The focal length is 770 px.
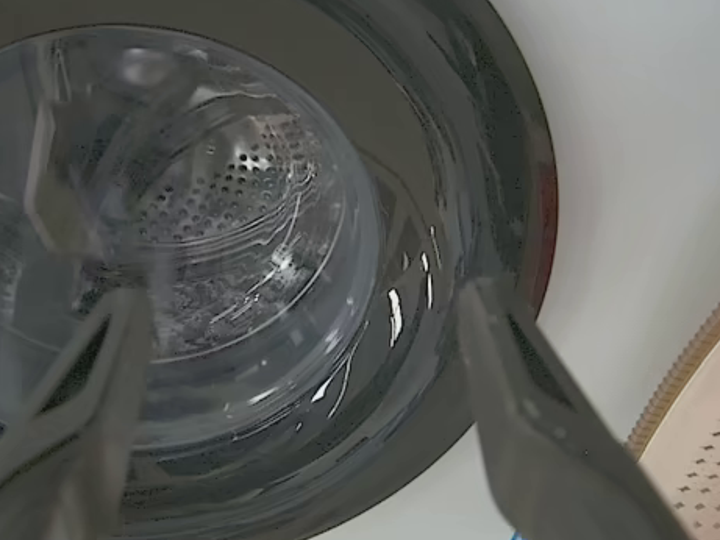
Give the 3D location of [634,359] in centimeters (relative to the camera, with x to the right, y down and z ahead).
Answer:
(19.2, 6.2, 56.5)

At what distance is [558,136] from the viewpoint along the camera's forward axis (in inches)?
17.11

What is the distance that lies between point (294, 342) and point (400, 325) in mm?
74

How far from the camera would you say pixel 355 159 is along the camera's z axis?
1.397 feet

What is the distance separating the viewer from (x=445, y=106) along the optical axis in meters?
0.389

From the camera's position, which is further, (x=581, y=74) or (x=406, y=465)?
(x=406, y=465)

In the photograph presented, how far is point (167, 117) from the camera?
1.361 feet

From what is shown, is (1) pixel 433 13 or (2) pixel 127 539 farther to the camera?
(2) pixel 127 539

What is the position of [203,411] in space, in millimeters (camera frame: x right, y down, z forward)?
(-107, 96, 526)

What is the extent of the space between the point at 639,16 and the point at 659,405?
0.239 metres

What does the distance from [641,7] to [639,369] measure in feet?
0.904

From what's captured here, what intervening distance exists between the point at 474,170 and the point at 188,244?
0.181 meters

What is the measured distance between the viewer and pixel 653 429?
0.508 meters

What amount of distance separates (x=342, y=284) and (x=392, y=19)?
19.0 centimetres

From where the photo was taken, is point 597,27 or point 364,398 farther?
point 364,398

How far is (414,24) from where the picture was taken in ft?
1.164

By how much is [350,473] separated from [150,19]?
34.2 cm

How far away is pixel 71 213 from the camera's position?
17.33 inches

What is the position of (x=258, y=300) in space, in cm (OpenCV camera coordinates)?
(-6.7, 2.1, 50.4)

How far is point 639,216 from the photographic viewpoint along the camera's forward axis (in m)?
0.484

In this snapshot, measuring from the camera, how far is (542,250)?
455mm
